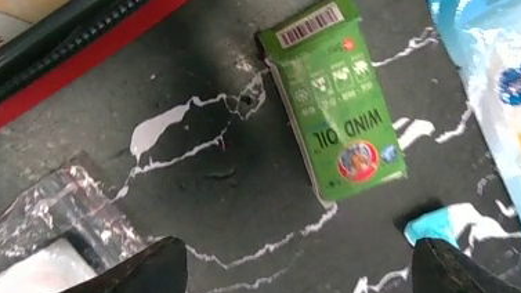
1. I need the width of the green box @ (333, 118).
Somewhere near 3.3 cm.
